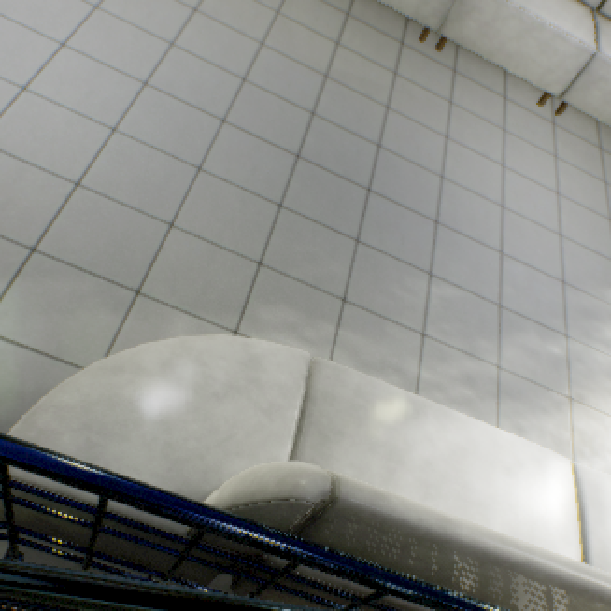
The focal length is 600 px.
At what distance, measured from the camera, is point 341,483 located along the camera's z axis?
140 centimetres

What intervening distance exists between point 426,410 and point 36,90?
9.00ft

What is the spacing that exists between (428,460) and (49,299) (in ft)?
5.86

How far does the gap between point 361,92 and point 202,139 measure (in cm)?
152

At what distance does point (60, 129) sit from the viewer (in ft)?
11.0

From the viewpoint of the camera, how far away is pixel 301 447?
1.98 metres

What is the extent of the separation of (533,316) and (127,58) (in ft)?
9.79

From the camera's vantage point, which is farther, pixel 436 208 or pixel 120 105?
pixel 436 208

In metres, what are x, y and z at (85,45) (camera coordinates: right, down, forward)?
(-1.32, -1.50, 3.85)

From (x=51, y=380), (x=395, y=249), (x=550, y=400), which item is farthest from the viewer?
(x=395, y=249)

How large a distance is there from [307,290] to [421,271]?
0.84m

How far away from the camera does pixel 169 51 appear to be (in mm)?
4137

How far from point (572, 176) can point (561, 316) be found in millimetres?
1700

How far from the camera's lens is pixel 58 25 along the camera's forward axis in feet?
12.7

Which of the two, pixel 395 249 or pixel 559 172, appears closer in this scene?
pixel 395 249

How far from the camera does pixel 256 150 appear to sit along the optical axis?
12.7 feet

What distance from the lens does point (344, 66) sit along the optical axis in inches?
191

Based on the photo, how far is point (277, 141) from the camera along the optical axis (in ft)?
13.1

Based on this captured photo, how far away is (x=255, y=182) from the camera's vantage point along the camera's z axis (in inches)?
145

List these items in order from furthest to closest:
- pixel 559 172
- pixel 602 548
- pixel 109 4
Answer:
pixel 559 172
pixel 109 4
pixel 602 548

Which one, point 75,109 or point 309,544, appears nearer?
point 309,544

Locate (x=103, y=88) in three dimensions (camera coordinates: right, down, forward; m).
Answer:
(-1.17, -1.21, 3.68)

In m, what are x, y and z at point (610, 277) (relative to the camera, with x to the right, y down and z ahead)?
(2.22, -0.17, 4.51)
